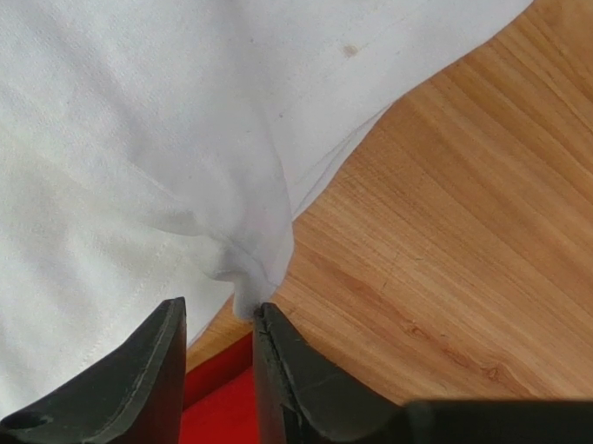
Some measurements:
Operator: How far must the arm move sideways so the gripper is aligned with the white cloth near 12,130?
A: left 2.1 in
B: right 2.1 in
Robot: A
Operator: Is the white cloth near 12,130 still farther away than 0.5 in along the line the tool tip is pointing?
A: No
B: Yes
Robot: B
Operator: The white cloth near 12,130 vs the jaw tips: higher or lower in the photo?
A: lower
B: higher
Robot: B
